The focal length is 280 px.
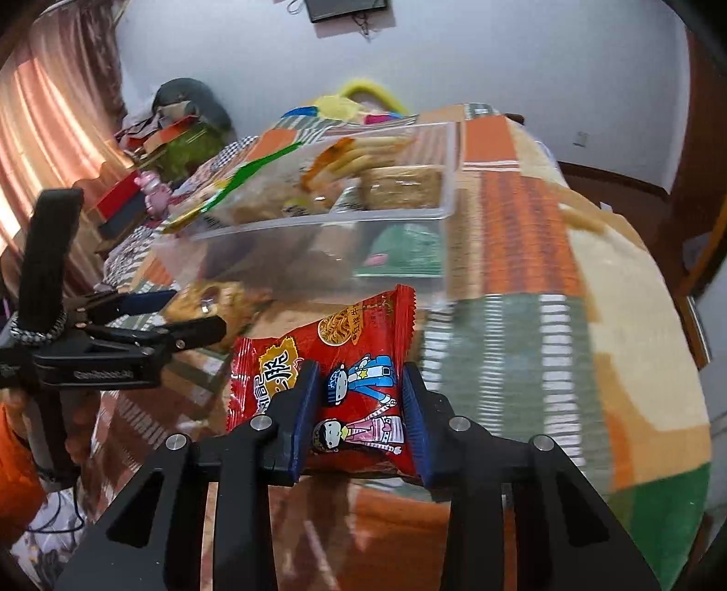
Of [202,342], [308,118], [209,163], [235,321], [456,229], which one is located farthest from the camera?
[209,163]

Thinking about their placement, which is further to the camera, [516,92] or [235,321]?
[516,92]

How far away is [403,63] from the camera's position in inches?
43.12

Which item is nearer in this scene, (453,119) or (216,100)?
(453,119)

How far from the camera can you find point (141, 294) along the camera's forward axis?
0.185 m

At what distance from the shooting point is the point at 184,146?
4.161 feet

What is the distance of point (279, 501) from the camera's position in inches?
4.14

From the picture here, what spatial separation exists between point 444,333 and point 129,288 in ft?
1.748

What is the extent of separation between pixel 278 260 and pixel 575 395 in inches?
7.34

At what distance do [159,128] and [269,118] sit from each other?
2.373ft

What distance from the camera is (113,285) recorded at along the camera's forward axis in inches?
25.44

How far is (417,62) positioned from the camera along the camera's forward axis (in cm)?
107.5

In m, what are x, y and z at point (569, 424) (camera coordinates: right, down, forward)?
(0.094, 0.057, 0.094)

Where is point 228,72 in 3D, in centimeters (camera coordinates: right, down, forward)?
(-80.9, -136.8, 118.9)

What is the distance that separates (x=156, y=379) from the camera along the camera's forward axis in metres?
0.122

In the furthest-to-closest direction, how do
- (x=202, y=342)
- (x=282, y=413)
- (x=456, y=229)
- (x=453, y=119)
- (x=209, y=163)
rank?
(x=209, y=163), (x=453, y=119), (x=456, y=229), (x=202, y=342), (x=282, y=413)

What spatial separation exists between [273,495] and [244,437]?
0.070 m

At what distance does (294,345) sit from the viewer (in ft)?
0.436

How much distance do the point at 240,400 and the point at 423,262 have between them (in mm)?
117

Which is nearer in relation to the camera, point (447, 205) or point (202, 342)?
point (447, 205)

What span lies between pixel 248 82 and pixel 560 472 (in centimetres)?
193.8

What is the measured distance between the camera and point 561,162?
4.154 ft

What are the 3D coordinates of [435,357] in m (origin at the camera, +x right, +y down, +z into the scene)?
(0.040, 0.034, 0.150)
